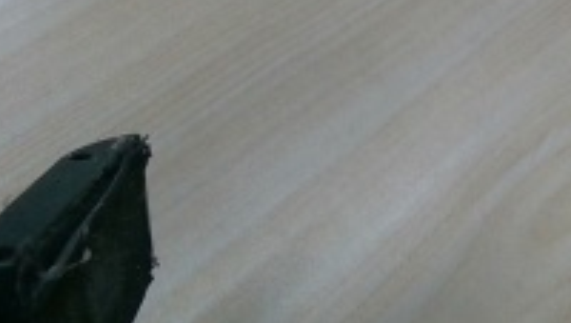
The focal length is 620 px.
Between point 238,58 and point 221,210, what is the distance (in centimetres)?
4.3

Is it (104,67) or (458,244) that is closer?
(458,244)

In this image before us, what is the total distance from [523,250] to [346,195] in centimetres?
4.0

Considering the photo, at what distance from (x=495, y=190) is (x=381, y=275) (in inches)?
1.33

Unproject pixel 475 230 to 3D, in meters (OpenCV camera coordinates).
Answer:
(0.042, 0.015, 0.134)

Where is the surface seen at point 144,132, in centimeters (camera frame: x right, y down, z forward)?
(-3.3, -0.7, 15.1)

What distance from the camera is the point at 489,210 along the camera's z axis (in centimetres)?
13.7

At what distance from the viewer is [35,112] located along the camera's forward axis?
0.155 metres

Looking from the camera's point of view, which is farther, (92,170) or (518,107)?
(518,107)

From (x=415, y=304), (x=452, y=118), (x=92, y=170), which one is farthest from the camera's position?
(x=452, y=118)

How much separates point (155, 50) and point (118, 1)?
0.022m

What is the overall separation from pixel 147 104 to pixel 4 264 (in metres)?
0.095

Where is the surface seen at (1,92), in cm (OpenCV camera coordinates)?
(-7.1, -1.7, 15.9)

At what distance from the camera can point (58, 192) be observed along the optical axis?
78 millimetres

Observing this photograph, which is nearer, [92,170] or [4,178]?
[92,170]

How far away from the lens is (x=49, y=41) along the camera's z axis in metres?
0.166

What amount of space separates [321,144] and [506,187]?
44mm

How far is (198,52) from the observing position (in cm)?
16.2

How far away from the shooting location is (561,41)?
15.9 centimetres

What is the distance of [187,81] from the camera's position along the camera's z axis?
0.158m

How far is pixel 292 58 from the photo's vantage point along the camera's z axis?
0.525 ft

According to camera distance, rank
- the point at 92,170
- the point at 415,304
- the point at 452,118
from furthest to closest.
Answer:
the point at 452,118 → the point at 415,304 → the point at 92,170

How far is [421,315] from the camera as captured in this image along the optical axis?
0.413ft
